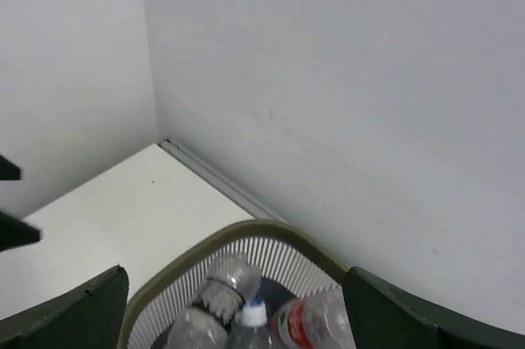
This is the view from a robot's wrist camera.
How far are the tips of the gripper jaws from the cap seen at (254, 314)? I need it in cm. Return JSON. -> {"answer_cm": 28.0}
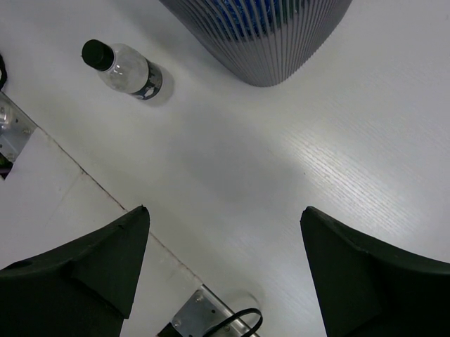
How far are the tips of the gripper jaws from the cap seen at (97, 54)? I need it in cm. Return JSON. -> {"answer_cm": 25.5}
